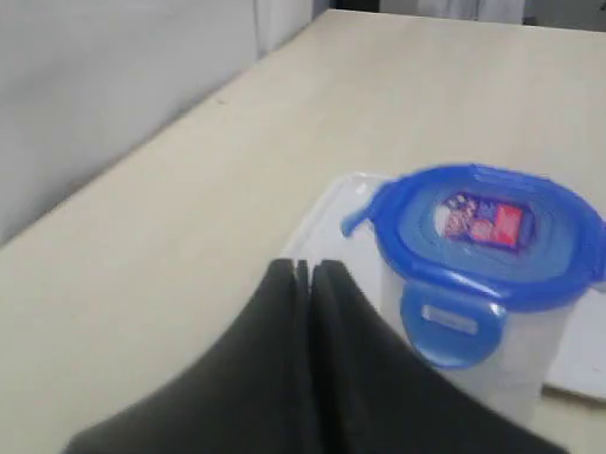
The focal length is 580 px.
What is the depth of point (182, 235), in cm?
49.5
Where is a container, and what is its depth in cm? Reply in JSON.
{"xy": [491, 251], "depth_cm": 20.7}
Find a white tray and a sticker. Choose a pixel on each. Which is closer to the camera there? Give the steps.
White tray: at (603, 360), depth ≈ 37.3 cm
Sticker: at (468, 218), depth ≈ 22.3 cm
Depths: 22.3 < 37.3
Closer to the camera: sticker
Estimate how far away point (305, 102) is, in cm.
71.8
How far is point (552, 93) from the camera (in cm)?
71.0
